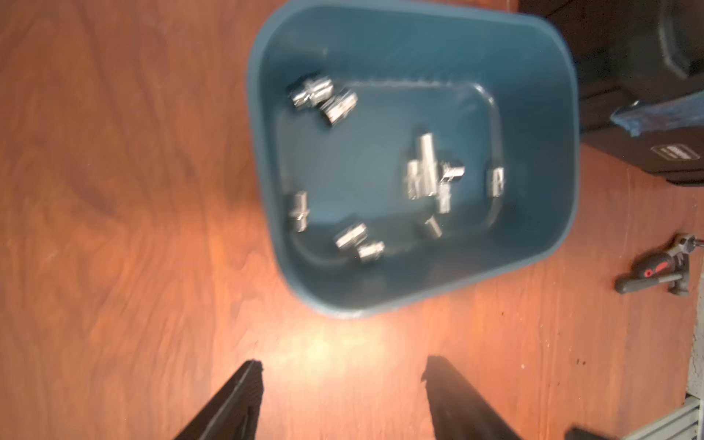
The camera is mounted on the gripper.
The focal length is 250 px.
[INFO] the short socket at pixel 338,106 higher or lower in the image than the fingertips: higher
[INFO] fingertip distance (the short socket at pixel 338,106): 163 millimeters
